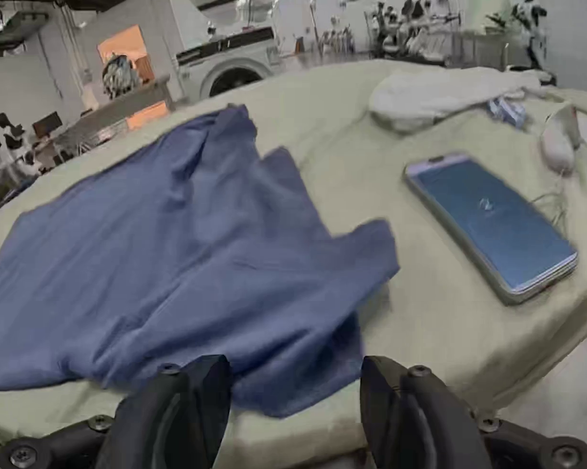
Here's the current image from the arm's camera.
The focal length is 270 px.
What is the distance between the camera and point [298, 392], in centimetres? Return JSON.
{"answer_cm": 11.8}
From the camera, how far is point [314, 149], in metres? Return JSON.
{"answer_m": 0.303}
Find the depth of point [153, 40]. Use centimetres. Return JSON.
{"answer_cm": 447.0}
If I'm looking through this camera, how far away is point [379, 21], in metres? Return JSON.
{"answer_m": 4.925}
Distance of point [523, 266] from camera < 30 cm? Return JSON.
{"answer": true}
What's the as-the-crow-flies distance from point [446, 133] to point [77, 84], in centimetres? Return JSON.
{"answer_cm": 685.6}
